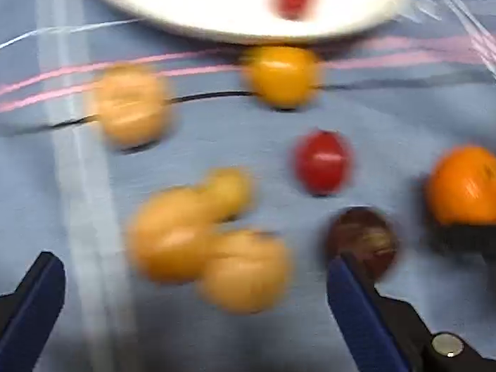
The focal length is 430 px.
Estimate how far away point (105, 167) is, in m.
0.232
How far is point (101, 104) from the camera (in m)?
0.223
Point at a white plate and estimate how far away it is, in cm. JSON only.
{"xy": [212, 3], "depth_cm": 28.3}
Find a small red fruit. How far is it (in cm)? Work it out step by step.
Location: (325, 164)
Edge pixels: (323, 131), (323, 195)
Size in the image = 195 − 131 = 64 px
Physical size ≈ 3.3 cm
Depth = focal length × physical size ÷ size in the image = 430 × 3.3 ÷ 64 = 22.2 cm
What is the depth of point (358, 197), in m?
0.226
